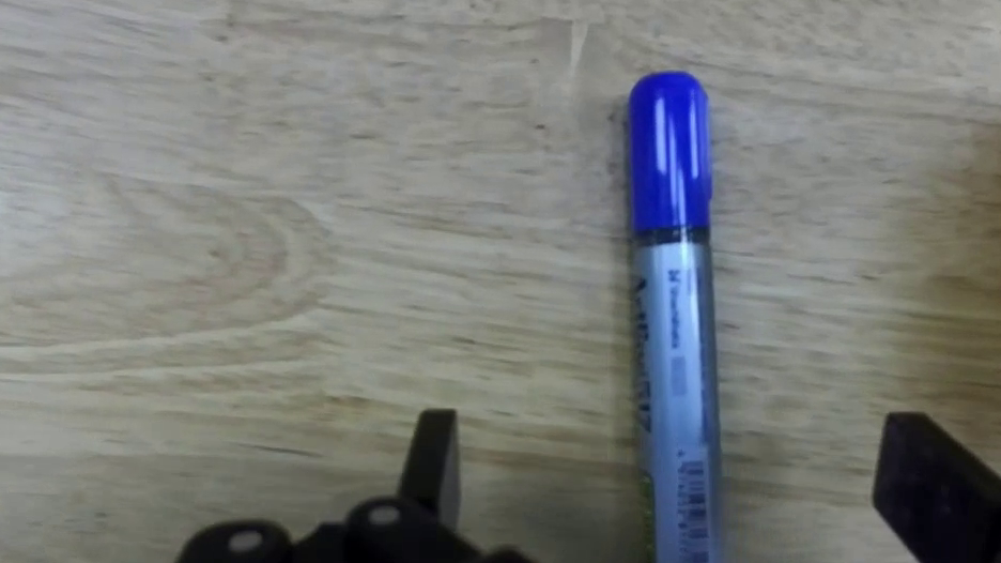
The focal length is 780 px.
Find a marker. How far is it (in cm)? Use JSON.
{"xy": [666, 110], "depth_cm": 17.6}
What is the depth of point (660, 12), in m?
0.192
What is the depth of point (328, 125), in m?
0.188
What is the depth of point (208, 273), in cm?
18.7
